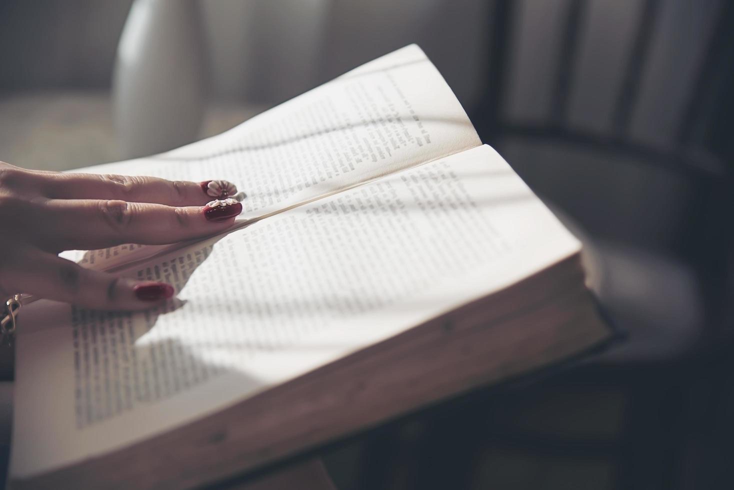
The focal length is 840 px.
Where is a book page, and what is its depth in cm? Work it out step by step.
Location: (275, 304)
Endpoints: (15, 414), (535, 199)
Size in pixels = sqrt((535 - 15)^2 + (414 - 199)^2) = 563 px
Real size ≈ 20.0 cm
Distance from the camera = focal length * real size / size in pixels = 840 * 20.0 / 563 = 29.8 cm
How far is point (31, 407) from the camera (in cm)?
29.0
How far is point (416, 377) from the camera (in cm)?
29.1
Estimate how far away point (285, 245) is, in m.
0.319
